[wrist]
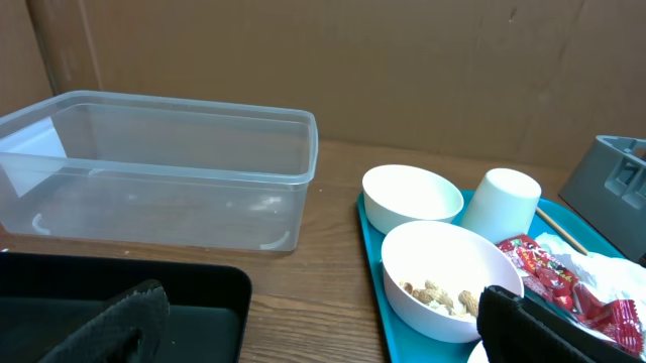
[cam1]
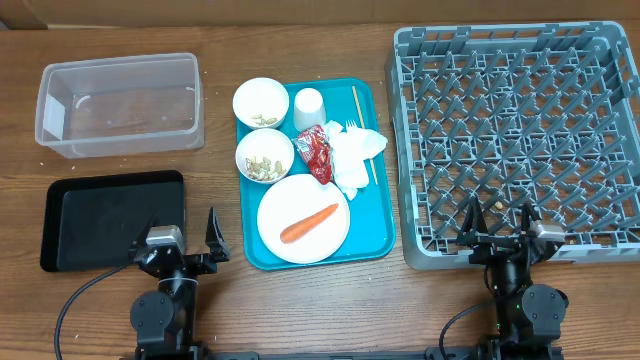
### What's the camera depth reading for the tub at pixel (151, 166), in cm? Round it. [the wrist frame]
28cm

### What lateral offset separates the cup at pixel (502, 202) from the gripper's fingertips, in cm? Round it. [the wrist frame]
right 19cm

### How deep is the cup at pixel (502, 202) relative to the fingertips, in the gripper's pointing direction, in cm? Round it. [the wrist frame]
23cm

